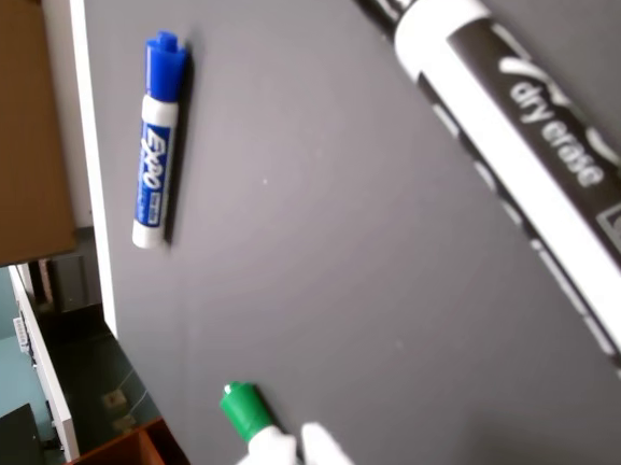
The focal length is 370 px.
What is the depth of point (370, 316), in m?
0.113
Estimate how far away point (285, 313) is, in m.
0.151
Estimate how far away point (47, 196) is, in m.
0.625
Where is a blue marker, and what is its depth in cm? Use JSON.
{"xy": [165, 59], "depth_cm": 16.0}
